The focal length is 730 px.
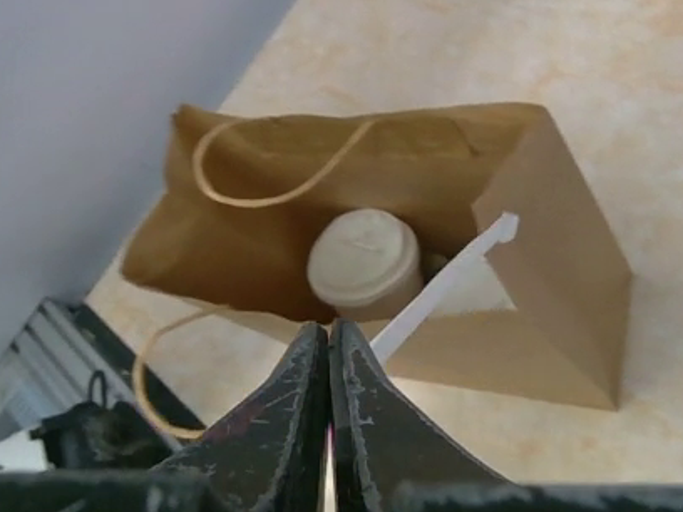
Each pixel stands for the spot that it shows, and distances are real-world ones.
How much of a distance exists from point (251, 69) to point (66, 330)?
1.311 feet

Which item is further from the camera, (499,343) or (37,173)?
(37,173)

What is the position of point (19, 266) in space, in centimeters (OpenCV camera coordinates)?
(-39.4, 1.3, 88.9)

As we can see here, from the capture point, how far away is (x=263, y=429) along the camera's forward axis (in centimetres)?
9.0

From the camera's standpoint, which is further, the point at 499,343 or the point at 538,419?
the point at 538,419

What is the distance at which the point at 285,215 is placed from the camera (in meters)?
0.568

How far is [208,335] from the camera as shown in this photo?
798mm

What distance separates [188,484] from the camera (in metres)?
0.036

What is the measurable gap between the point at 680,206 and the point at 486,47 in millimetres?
268

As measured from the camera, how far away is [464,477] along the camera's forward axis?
0.255 ft

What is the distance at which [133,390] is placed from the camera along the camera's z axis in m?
0.816

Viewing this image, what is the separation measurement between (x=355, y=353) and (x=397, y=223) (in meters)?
0.446

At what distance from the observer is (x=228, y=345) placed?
0.780m

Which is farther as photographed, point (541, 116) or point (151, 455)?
point (151, 455)

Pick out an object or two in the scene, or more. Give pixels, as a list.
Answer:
- straw [444, 278]

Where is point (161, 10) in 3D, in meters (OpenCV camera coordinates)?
(-0.215, -0.293, 0.856)

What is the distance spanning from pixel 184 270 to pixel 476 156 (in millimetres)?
204

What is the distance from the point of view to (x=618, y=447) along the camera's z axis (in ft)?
1.866
